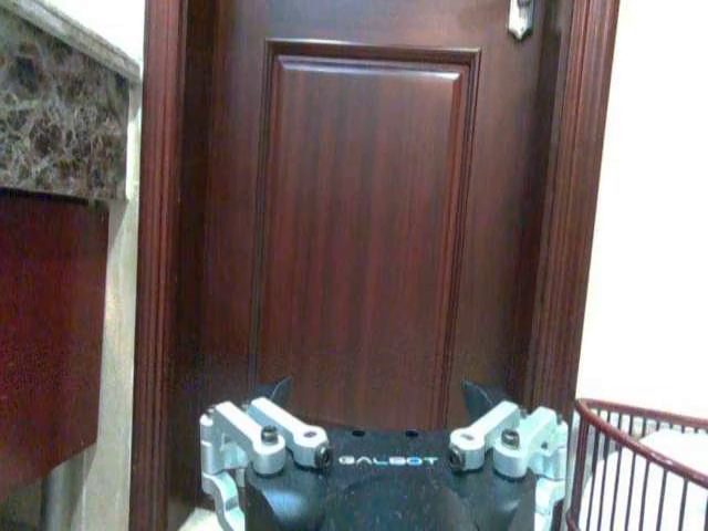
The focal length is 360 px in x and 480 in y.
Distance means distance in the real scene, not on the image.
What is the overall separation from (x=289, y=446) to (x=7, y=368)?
2.255 ft

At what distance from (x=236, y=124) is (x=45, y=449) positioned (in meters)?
0.564

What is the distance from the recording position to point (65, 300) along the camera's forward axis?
631mm

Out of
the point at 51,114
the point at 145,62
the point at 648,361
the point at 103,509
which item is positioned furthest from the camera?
the point at 103,509

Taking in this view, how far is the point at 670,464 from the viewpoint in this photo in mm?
424

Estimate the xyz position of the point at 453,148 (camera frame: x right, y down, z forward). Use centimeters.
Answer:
(18.4, -18.1, 71.8)

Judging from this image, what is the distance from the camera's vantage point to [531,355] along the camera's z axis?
622 mm

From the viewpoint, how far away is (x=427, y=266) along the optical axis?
73.6 centimetres

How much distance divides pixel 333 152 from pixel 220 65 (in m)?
0.283

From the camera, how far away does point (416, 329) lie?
74.6 cm

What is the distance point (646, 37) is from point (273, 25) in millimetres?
673

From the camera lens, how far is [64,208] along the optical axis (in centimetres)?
60.5

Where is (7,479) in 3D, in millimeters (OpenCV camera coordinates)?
(-552, 246, 557)

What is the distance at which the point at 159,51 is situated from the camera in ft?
2.177

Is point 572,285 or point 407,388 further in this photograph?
point 407,388

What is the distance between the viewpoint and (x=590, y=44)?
0.570m

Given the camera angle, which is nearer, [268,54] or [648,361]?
[648,361]

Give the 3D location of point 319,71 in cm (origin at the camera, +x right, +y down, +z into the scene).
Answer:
(-8.7, -30.9, 74.5)

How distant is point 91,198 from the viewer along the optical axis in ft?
2.126

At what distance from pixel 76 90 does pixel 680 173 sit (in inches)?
38.50

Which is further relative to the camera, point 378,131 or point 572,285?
point 378,131

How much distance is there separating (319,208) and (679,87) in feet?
2.086

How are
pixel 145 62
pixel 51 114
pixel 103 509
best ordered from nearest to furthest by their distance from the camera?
pixel 51 114
pixel 145 62
pixel 103 509
